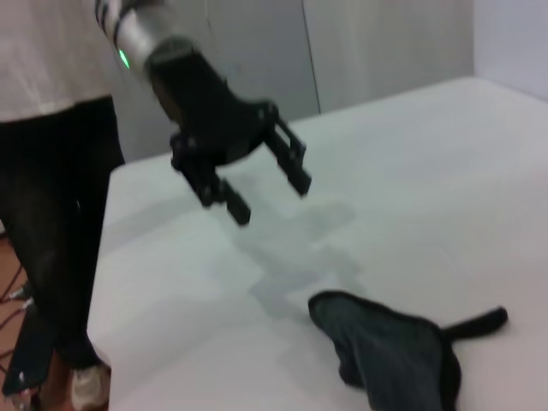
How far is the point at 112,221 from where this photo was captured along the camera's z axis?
1.982ft

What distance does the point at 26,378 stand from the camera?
4.443 feet

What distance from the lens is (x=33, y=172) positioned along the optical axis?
44.04 inches

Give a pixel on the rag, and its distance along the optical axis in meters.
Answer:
[402, 351], 0.347 meters

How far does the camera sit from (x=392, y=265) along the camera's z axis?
0.447 metres

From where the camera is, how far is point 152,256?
523mm

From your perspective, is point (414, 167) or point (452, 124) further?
point (452, 124)

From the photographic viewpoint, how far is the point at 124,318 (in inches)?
17.37

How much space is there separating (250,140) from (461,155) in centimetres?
31.5

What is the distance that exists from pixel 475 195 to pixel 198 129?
297 millimetres

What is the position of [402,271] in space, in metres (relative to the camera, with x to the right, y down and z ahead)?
(0.104, 0.054, 0.438)

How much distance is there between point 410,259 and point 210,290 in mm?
177

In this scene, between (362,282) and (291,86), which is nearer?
(362,282)

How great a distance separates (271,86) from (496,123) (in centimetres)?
145.2

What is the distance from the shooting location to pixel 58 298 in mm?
1280

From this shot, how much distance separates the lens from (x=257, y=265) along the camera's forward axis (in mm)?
480

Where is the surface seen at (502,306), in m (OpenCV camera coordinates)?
(0.163, 0.073, 0.384)

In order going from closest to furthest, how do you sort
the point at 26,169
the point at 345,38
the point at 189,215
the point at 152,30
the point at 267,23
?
the point at 152,30, the point at 189,215, the point at 26,169, the point at 345,38, the point at 267,23
